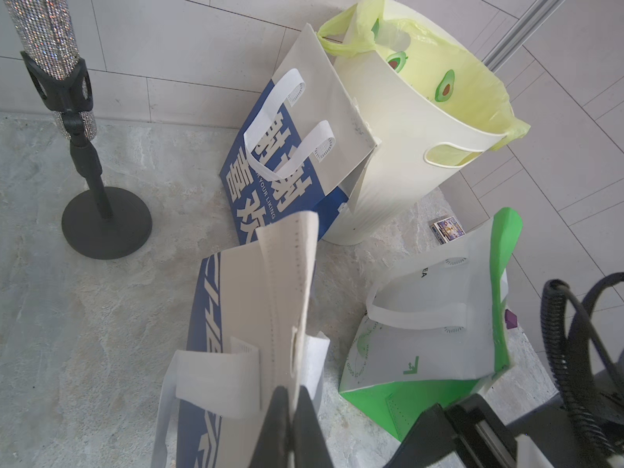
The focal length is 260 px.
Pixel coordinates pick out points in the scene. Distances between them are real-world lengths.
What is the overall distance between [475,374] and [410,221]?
49.5cm

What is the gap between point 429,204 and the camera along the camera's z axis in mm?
755

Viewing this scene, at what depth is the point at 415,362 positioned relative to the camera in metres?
0.28

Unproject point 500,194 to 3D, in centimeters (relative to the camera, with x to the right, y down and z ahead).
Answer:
(49.5, -9.6, 74.2)

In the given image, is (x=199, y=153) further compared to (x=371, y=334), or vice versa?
(x=199, y=153)

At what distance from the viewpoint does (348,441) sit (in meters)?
0.38

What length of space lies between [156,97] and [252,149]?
27.3 centimetres

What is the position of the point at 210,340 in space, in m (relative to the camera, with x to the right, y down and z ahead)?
(-0.071, 0.069, 0.173)

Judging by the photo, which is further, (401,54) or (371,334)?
(401,54)

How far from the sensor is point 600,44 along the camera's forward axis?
0.58m

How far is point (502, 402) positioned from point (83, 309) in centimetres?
74.4

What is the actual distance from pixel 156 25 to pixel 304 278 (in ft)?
1.68

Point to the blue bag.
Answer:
[203,324]

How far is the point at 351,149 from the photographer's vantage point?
0.29 metres

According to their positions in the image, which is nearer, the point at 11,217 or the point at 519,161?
the point at 11,217

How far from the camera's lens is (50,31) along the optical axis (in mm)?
191

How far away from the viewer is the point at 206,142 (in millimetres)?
521

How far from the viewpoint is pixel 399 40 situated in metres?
0.47
